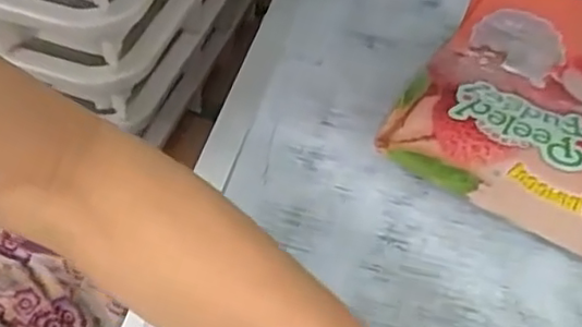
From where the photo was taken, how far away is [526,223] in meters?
0.45

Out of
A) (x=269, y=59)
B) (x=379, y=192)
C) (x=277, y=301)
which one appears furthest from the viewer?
(x=269, y=59)

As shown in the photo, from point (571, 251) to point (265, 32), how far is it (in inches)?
11.52

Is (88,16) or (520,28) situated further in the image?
(520,28)

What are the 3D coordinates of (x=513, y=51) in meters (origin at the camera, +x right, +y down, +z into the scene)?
(0.179, -0.090, 0.556)

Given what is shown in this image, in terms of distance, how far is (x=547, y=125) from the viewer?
486 mm

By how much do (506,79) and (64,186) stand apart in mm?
356

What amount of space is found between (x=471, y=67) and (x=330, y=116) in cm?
11.7

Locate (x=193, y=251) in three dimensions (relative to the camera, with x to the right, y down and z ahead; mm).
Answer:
(-42, 38, 293)

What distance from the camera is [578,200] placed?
450 mm

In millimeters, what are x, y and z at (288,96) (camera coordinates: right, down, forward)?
(-2, -53, 530)

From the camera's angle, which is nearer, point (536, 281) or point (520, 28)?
point (536, 281)

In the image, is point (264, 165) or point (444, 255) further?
point (264, 165)

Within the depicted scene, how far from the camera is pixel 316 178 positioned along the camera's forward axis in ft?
1.58

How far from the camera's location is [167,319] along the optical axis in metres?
0.31

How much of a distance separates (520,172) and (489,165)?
0.02 m

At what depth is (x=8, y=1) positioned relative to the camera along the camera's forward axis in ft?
1.67

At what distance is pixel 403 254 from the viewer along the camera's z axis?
1.462 feet

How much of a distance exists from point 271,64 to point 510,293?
0.821 feet

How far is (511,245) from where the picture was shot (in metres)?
0.45

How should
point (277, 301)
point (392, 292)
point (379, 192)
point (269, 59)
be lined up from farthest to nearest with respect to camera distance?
point (269, 59) → point (379, 192) → point (392, 292) → point (277, 301)

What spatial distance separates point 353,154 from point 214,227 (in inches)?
8.57

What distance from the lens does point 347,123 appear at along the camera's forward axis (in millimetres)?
515
